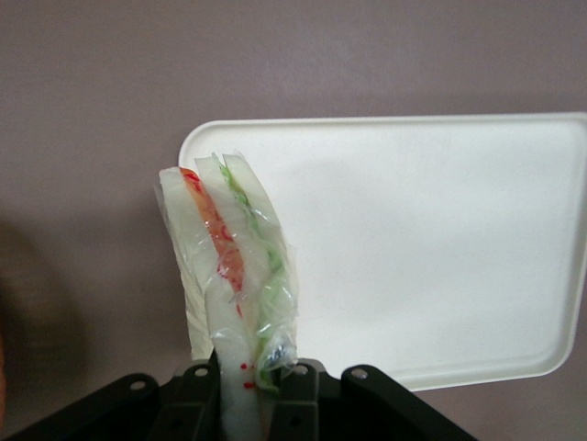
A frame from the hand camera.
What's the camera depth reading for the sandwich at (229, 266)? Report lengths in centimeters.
15.3
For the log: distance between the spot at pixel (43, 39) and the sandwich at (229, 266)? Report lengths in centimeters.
24.7
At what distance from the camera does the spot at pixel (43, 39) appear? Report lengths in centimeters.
26.2
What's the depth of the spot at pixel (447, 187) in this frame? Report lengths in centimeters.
32.7
